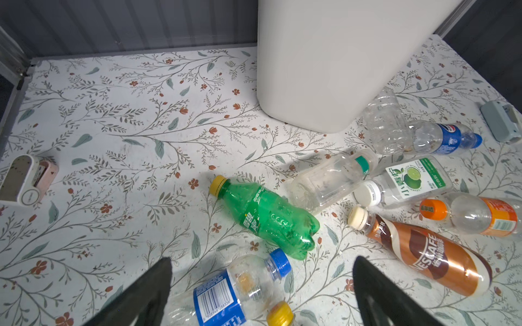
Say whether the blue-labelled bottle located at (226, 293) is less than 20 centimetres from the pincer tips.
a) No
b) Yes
b
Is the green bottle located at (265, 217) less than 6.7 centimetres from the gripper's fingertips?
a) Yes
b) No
b
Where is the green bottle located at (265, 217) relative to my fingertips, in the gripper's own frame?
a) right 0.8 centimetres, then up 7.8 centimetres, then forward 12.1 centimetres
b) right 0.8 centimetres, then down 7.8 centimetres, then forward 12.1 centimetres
b
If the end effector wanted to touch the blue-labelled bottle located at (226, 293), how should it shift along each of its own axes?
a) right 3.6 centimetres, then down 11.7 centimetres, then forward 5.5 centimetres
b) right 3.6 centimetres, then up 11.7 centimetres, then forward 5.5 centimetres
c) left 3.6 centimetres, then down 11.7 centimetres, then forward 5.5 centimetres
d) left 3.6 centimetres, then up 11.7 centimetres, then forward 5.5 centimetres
c
